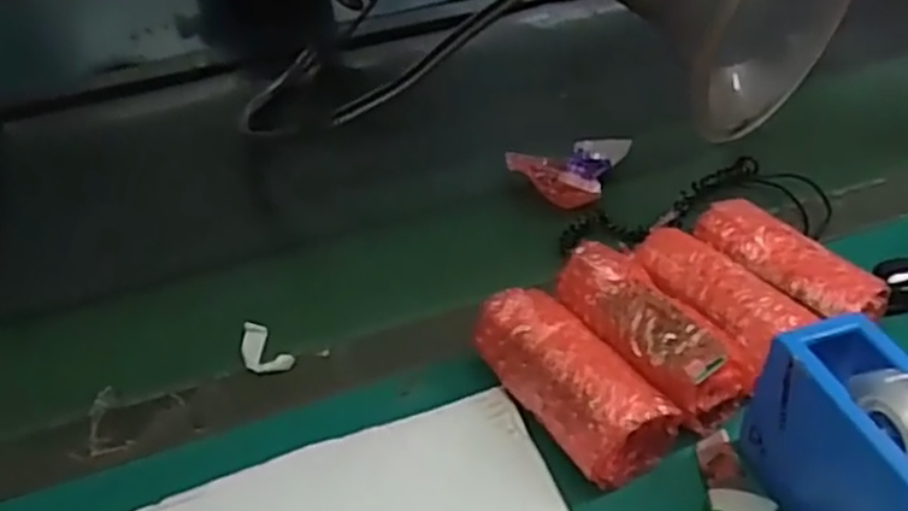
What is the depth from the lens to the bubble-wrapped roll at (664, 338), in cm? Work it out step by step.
Opposite edges: (572, 251), (734, 410)
Real size across the view ≈ 11.8 cm
Size in the image = sqrt((734 - 572)^2 + (410 - 251)^2) = 227 px
Focal length ≈ 820 px
Depth = focal length * real size / size in the image = 820 * 11.8 / 227 = 42.6 cm
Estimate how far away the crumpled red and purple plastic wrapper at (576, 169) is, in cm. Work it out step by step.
Opposite edges: (506, 164), (632, 143)
Real size across the view ≈ 8.8 cm
Size in the image = sqrt((632 - 506)^2 + (164 - 143)^2) = 128 px
Depth = focal length * real size / size in the image = 820 * 8.8 / 128 = 56.4 cm
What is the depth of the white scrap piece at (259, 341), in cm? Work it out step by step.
Opposite edges: (244, 323), (289, 370)
Real size across the view ≈ 3.7 cm
Size in the image = sqrt((289 - 244)^2 + (370 - 323)^2) = 65 px
Depth = focal length * real size / size in the image = 820 * 3.7 / 65 = 46.7 cm
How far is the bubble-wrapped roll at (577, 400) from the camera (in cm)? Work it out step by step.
Opposite edges: (488, 298), (653, 463)
Real size across the view ≈ 11.5 cm
Size in the image = sqrt((653 - 488)^2 + (463 - 298)^2) = 233 px
Depth = focal length * real size / size in the image = 820 * 11.5 / 233 = 40.5 cm
